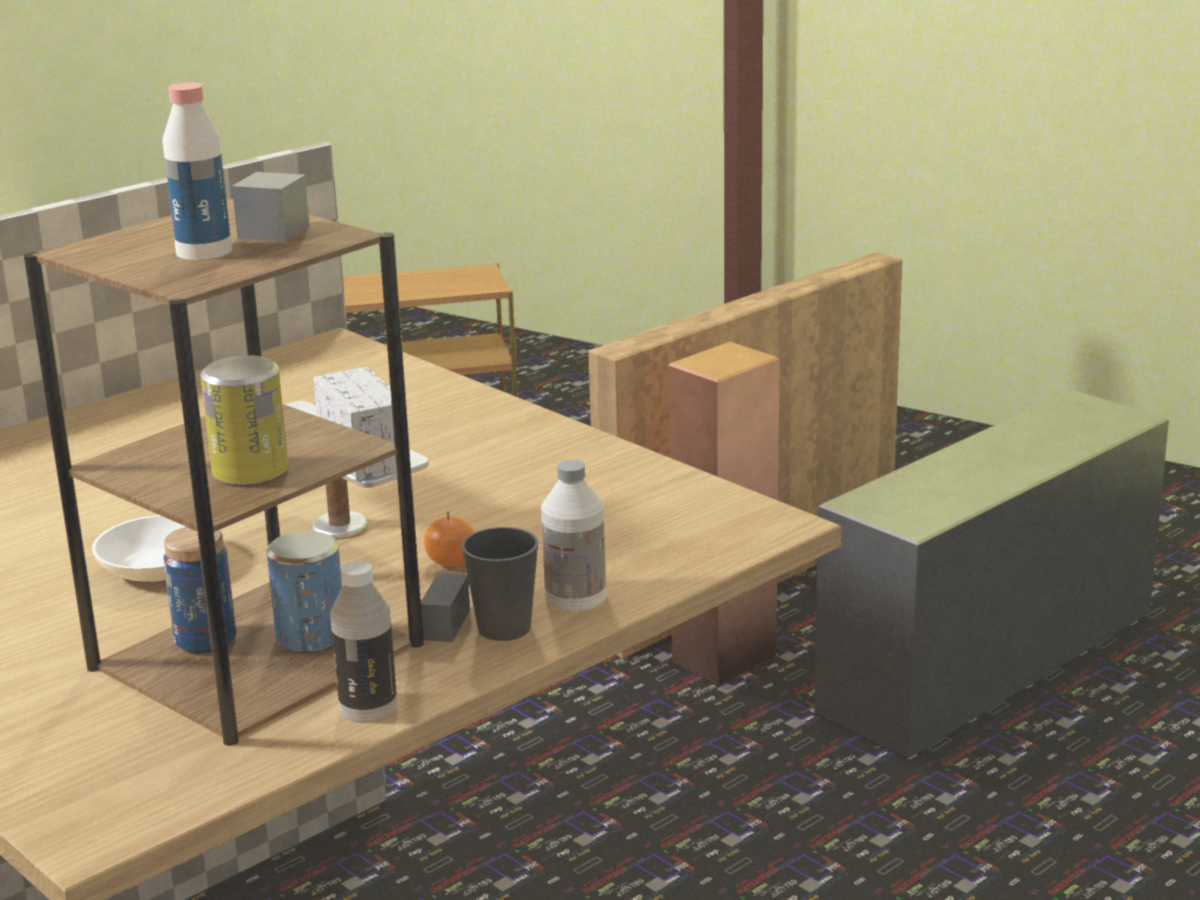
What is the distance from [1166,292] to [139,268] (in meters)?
3.133

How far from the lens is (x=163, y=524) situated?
7.344ft

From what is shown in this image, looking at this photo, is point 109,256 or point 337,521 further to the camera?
point 337,521

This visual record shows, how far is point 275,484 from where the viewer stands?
184.2cm

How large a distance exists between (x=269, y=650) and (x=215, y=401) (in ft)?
1.042

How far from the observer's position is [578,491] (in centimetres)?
203.2

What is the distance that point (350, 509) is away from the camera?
2325 mm

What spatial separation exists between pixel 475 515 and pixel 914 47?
259.3 centimetres

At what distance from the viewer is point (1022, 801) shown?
3230mm

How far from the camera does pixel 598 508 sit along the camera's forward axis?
2.041 meters

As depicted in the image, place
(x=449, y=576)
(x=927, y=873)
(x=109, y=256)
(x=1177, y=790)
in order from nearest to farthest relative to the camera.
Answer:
1. (x=109, y=256)
2. (x=449, y=576)
3. (x=927, y=873)
4. (x=1177, y=790)

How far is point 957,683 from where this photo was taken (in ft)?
11.143

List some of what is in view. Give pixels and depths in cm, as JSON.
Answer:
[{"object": "jar", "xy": [192, 590], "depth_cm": 195.6}, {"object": "bottle", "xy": [573, 541], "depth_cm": 203.5}]

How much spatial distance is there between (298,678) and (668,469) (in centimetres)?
64.7

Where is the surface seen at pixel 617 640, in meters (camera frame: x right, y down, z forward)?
(0.019, 0.203, 2.031)

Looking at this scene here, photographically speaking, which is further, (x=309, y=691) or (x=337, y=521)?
(x=337, y=521)

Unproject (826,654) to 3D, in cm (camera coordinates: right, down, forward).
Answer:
(40.8, 36.8, 343.4)

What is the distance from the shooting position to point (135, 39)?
19.559 ft
